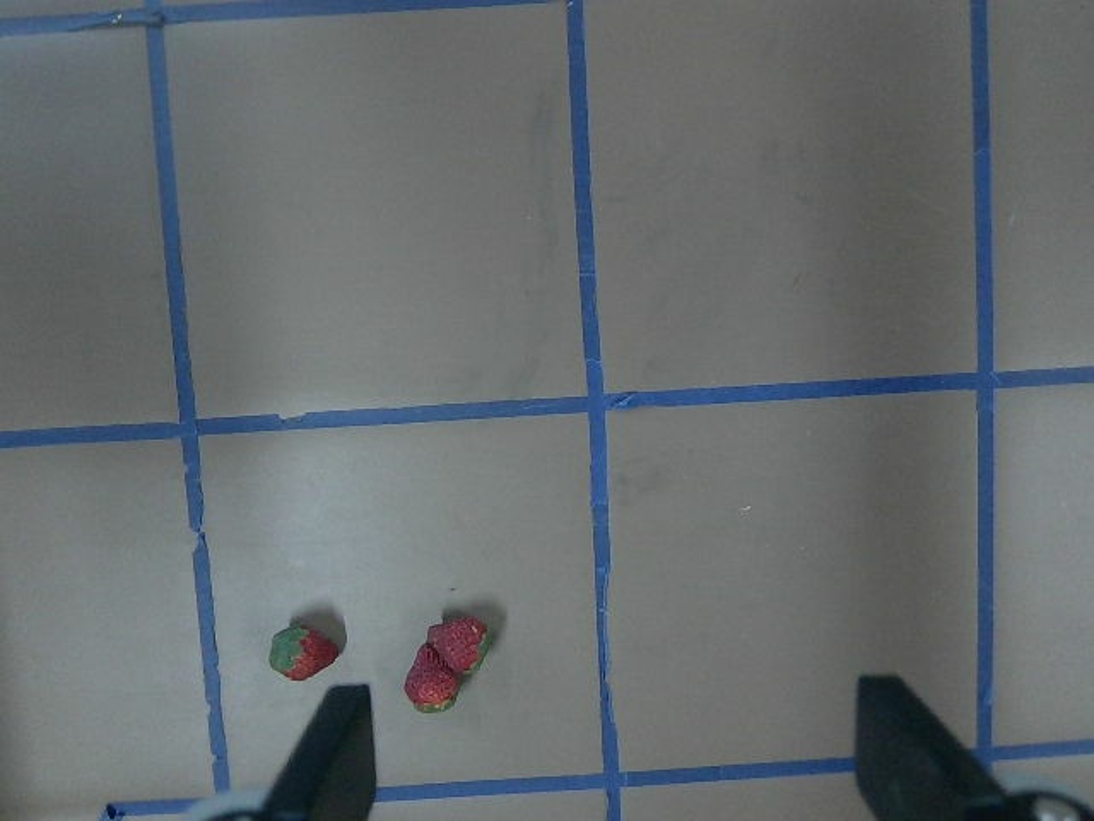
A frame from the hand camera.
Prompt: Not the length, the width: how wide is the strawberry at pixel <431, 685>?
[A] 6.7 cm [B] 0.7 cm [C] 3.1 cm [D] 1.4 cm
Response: C

